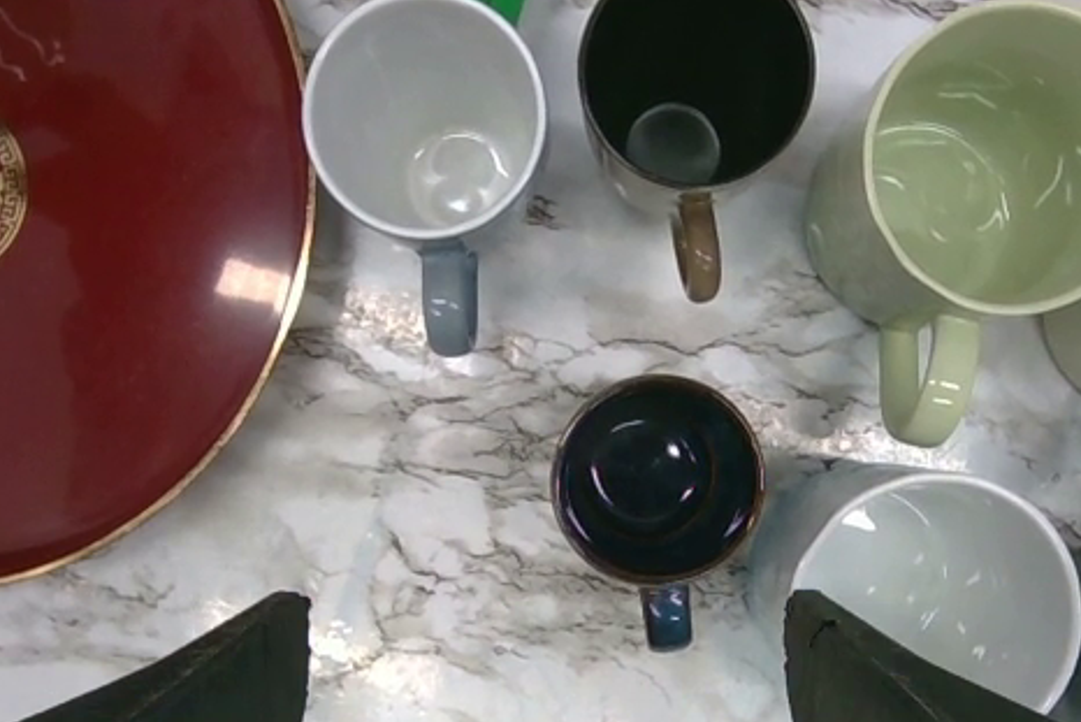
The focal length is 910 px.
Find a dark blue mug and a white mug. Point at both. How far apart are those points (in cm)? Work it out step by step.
Dark blue mug: pixel (659, 472), depth ≈ 34.1 cm
White mug: pixel (423, 96), depth ≈ 31.1 cm
Difference across the image ≈ 15.3 cm
Depth difference = 34.1 − 31.1 = 3.0 cm
Total distance = √(difference across the image² + depth difference²) = √(15.3² + 3.0²) = 15.6 cm
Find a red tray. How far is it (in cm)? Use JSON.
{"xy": [73, 221], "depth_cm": 33.9}
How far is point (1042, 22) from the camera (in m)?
0.255
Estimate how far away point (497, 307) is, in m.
0.346
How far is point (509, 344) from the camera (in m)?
0.347
